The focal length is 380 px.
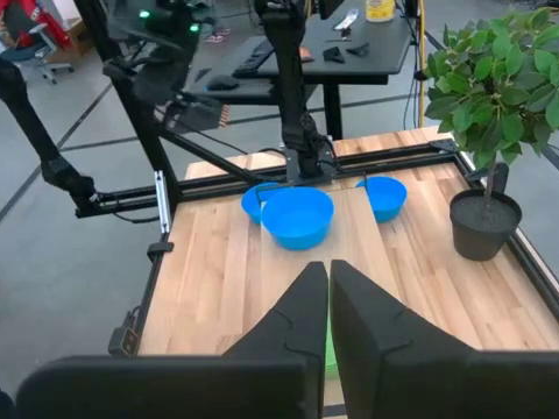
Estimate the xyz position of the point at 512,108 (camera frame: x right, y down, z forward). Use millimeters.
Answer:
(288, -124, 454)

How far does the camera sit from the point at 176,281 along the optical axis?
80.3 cm

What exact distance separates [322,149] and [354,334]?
882 mm

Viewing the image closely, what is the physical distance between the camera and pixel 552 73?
0.418m

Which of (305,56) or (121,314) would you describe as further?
(121,314)

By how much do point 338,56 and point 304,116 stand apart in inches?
17.26

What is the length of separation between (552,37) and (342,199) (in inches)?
14.79

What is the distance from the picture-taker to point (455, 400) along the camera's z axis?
40 millimetres

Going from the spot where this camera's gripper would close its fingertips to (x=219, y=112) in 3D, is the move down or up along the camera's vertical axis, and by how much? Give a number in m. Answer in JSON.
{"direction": "up", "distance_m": 0.175}

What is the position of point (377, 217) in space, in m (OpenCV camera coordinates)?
(0.212, 0.016, 0.808)

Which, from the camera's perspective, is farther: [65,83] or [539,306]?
[65,83]

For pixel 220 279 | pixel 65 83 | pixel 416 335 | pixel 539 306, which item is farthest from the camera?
pixel 65 83

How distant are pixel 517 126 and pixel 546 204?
1777 millimetres

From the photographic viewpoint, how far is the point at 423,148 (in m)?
0.975

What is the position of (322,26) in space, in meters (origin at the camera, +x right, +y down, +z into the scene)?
(0.163, -0.696, 1.431)

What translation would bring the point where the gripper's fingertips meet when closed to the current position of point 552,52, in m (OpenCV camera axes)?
(0.306, -0.203, 0.321)

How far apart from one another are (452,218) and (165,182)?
0.669 m

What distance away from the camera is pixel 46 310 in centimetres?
191.6

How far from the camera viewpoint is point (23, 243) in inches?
92.78

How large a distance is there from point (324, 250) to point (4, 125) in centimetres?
440.9

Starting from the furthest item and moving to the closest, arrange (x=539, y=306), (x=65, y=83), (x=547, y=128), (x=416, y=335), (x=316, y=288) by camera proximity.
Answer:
1. (x=65, y=83)
2. (x=539, y=306)
3. (x=547, y=128)
4. (x=316, y=288)
5. (x=416, y=335)

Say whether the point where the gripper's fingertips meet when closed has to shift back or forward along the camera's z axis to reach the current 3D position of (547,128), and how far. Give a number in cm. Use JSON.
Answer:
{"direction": "forward", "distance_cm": 35.3}

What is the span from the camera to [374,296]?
80 mm

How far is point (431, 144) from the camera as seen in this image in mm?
975

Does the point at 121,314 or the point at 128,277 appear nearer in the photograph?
the point at 121,314

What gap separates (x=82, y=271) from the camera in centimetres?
207.8

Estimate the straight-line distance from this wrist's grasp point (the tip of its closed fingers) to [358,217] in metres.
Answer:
0.550
